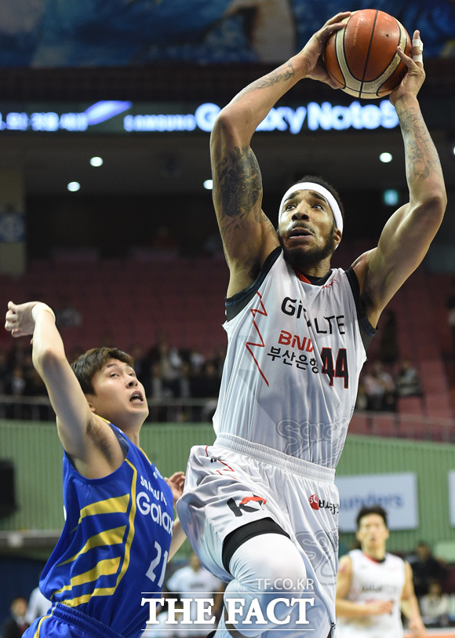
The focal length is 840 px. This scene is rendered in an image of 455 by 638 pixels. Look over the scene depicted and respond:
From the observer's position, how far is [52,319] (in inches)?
136

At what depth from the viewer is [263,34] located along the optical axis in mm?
16984

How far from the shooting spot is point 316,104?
17.5 meters

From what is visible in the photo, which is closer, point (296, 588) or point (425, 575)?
point (296, 588)

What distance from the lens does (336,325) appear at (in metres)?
3.65

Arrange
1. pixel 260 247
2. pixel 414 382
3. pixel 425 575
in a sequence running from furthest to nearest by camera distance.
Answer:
1. pixel 414 382
2. pixel 425 575
3. pixel 260 247

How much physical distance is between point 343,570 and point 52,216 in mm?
17382

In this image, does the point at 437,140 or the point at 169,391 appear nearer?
the point at 169,391

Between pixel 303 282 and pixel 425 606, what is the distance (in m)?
10.8

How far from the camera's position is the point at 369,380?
16.1 m

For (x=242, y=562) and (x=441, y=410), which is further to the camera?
(x=441, y=410)

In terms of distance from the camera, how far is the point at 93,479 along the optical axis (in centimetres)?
357

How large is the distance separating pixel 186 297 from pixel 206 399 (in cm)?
470

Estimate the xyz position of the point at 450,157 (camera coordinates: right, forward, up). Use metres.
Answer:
(5.07, 19.05, 3.67)

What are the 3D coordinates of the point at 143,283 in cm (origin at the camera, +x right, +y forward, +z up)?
(-199, 1980, 83)

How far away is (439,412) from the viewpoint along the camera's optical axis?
1658 centimetres

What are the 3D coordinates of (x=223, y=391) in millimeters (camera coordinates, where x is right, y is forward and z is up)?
(-15, 3648, -314)

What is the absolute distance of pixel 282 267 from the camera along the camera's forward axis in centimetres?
363

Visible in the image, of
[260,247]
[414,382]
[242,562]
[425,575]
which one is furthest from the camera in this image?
[414,382]

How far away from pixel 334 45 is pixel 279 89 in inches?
16.5

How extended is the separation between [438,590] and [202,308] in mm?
8645

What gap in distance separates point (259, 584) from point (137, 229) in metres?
21.0

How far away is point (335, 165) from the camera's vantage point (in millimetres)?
20750
